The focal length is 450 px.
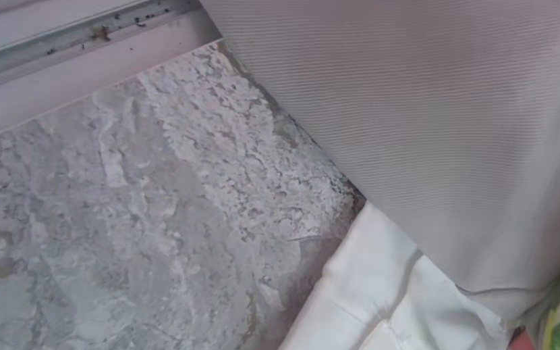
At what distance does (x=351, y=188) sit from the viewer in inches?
7.67

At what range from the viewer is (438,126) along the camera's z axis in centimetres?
15.3

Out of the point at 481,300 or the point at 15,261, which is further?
the point at 481,300

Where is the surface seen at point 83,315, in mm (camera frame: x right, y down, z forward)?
(-57, 40, 168)

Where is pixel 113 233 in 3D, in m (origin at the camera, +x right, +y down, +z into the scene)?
(-0.050, 0.016, 0.168)

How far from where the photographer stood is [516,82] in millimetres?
137

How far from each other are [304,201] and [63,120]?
8.3 centimetres

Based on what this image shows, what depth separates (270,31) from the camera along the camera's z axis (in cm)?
16.7

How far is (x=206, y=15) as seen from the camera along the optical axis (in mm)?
178

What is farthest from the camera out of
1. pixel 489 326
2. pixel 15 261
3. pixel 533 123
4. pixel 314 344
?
pixel 489 326

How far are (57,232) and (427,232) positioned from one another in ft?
0.412

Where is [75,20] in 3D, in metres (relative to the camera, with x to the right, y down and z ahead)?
(-0.065, -0.049, 0.172)

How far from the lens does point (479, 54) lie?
141 millimetres

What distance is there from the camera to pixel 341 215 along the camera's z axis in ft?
0.639

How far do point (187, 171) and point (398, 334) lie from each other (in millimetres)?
106

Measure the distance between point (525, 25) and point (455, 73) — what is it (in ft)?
0.092

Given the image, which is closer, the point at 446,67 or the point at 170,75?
the point at 446,67

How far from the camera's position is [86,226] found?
16.5 centimetres

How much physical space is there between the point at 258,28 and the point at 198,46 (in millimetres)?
23

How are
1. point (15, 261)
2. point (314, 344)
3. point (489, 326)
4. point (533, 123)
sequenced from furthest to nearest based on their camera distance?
point (489, 326) > point (314, 344) > point (15, 261) > point (533, 123)

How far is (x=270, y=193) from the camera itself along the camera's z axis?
0.603ft

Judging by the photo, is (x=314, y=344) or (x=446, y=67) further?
(x=314, y=344)
